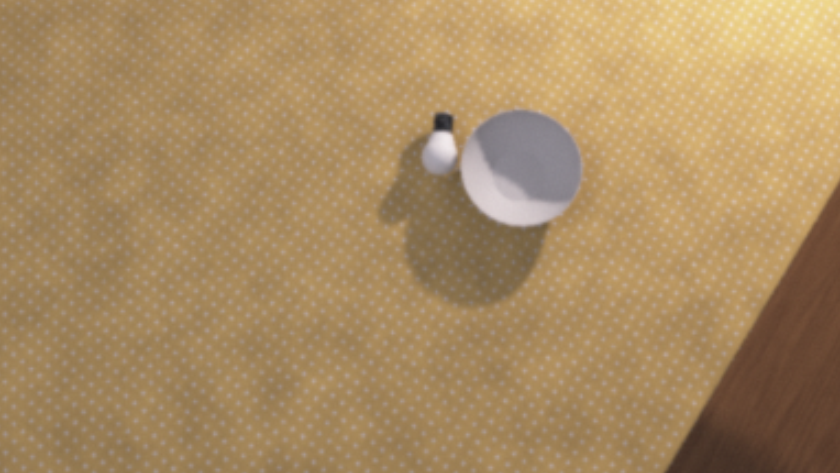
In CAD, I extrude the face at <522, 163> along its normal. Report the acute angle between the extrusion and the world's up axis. 1 deg
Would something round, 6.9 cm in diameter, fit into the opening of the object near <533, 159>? yep
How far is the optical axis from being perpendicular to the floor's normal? 78 deg
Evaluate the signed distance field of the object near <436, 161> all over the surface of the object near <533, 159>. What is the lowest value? 1.1 cm
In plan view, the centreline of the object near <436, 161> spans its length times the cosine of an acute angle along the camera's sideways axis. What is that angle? 84 deg
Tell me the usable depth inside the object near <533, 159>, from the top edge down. 4.3 cm
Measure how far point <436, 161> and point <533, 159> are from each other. 12.5 cm
